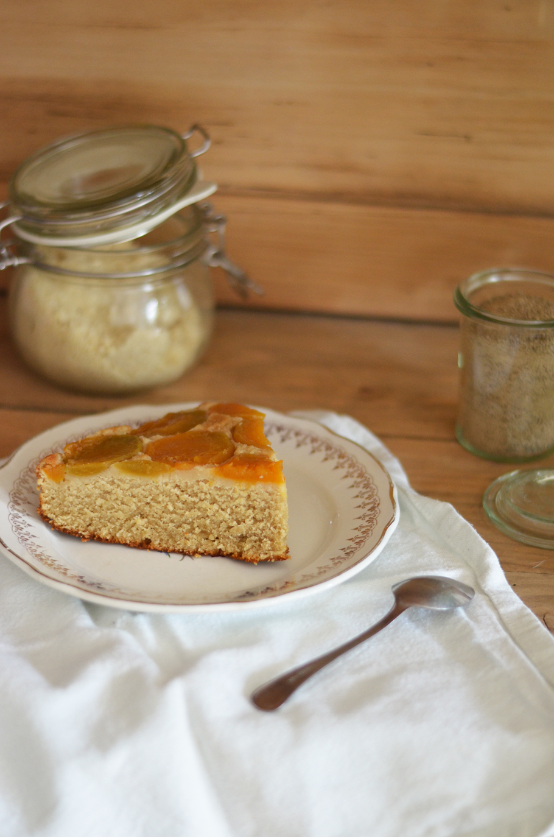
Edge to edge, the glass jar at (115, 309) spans 11.4 cm.
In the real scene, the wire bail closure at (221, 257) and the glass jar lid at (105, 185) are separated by 8.7 cm, point to point.
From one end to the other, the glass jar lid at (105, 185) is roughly 11.1 cm.
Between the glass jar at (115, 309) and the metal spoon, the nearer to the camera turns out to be the metal spoon.
